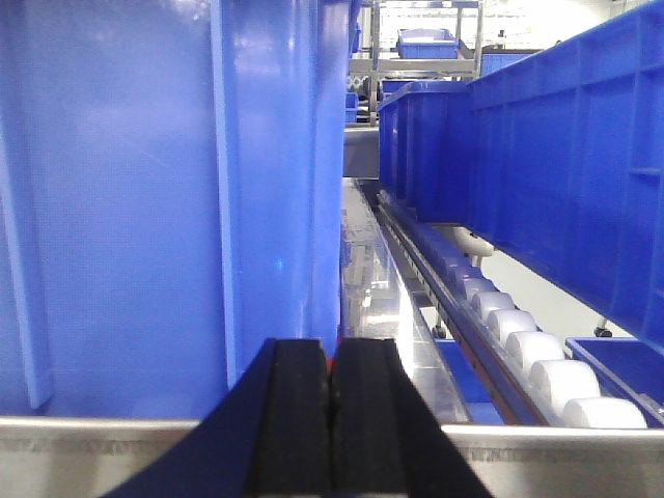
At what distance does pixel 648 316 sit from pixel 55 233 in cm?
26.0

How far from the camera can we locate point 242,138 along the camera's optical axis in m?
0.171

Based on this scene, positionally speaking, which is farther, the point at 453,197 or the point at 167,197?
the point at 453,197

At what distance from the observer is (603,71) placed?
1.004ft

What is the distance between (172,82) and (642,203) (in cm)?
23.0

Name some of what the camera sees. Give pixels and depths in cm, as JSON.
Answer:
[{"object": "blue box wall", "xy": [125, 209], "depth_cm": 17.9}]

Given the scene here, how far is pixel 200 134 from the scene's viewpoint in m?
0.171

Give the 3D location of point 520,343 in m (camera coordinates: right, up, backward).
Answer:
(0.121, -0.071, -0.311)

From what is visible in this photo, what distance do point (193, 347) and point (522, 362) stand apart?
0.648 feet

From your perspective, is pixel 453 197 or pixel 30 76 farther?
pixel 453 197

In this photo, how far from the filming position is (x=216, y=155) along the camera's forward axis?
6.77 inches

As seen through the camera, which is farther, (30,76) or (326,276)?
(326,276)

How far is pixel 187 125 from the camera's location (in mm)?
171

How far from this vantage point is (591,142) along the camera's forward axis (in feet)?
1.013

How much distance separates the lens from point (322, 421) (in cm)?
8.2

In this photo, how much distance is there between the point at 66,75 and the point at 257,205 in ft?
0.244

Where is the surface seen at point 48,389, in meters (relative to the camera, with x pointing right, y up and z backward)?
(-0.107, -0.064, -0.203)

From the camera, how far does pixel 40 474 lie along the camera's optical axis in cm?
18.8
